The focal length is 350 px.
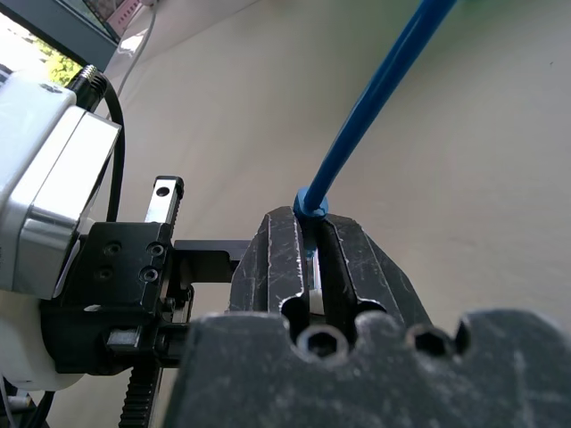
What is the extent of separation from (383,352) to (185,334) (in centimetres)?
8.4

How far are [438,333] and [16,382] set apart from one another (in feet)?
0.387

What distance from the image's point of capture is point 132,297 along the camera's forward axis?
0.330ft

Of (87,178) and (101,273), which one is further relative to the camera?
(101,273)

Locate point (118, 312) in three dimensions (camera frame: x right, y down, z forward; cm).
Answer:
(-4.6, 2.7, 9.8)

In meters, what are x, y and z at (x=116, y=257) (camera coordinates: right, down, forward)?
(-0.052, 0.013, 0.109)

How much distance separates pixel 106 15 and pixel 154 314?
975 millimetres

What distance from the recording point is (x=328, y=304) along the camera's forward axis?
7.5 cm

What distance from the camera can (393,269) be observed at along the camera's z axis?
0.235 feet

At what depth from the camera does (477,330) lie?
0.137ft

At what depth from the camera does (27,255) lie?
0.228 feet

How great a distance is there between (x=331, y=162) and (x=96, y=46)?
1.209 m

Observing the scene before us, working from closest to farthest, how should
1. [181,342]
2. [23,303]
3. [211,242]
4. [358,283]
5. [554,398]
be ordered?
[554,398] → [358,283] → [23,303] → [181,342] → [211,242]

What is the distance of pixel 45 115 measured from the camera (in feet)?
0.252

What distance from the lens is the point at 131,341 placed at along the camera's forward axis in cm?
10.1

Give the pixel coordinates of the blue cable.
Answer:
[368, 111]

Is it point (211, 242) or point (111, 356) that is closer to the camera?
point (111, 356)

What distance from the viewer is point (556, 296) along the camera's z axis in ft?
0.345
